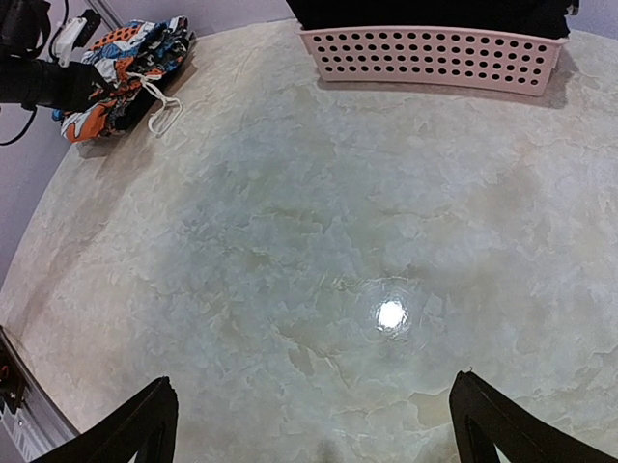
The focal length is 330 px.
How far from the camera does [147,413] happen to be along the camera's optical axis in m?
0.074

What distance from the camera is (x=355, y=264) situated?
0.273 meters

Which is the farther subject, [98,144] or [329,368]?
[98,144]

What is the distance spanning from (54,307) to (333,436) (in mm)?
431

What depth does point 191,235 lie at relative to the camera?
34.4 centimetres

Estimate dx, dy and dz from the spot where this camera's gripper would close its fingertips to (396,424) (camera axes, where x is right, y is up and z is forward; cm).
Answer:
(6.1, -9.0, 11.3)

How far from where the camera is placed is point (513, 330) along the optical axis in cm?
20.8

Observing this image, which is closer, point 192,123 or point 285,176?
point 285,176

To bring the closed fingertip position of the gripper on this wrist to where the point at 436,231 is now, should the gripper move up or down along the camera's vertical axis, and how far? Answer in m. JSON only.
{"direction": "up", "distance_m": 0.051}

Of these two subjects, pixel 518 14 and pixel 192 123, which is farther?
pixel 192 123

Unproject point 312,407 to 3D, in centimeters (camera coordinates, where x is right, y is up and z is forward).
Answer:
(0.1, -13.7, 23.0)

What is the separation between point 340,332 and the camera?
0.251 m

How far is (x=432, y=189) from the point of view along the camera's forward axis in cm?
28.1

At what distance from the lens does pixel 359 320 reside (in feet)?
0.823

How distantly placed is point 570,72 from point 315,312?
411mm

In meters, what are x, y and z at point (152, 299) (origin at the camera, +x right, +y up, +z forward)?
(-0.172, -0.075, 0.324)

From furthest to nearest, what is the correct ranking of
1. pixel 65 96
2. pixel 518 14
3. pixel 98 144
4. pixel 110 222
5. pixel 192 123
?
pixel 98 144 > pixel 192 123 > pixel 110 222 > pixel 65 96 > pixel 518 14

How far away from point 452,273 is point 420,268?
2.6cm

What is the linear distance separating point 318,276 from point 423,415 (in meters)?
0.143

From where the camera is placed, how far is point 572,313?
19.5cm

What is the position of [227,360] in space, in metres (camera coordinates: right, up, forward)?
(-0.073, -0.114, 0.268)

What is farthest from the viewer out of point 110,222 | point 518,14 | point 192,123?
point 192,123

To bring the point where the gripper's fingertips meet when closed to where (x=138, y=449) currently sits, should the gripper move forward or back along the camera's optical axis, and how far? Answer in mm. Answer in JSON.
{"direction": "back", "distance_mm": 26}

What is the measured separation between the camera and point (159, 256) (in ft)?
1.139

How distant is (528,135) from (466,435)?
11.88 inches

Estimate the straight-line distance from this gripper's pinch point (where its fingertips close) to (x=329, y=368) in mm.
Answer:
158

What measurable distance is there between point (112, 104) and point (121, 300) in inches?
12.66
